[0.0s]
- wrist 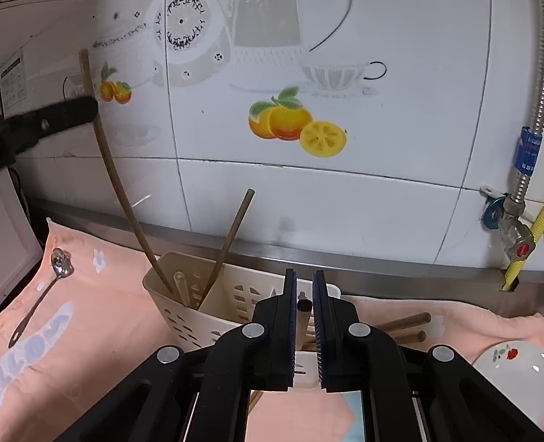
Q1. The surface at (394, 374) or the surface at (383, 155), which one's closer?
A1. surface at (394, 374)

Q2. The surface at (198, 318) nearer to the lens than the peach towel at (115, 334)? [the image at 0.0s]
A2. Yes.

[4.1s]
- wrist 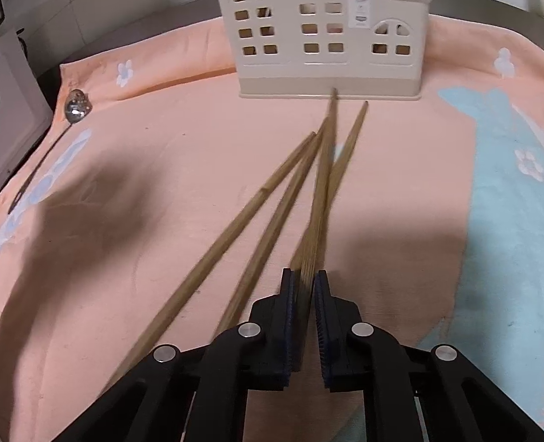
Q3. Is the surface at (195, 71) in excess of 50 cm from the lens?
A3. No.

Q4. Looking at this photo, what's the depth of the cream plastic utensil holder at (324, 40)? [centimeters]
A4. 19.9

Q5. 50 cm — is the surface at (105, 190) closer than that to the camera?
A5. Yes.

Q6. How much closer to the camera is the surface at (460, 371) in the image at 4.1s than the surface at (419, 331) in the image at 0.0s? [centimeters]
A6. 26.2

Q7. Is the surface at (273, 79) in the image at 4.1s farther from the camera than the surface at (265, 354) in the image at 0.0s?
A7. Yes.

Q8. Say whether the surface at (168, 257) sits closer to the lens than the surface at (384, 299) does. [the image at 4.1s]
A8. No.

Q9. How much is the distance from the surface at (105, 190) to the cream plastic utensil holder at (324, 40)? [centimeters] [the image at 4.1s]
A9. 23.8

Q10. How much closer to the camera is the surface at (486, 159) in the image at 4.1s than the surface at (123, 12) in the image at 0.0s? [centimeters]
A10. 6.0

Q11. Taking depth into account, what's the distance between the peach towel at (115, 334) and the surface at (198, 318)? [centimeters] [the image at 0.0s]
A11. 23.0

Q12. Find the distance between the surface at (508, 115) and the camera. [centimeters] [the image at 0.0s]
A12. 17.7

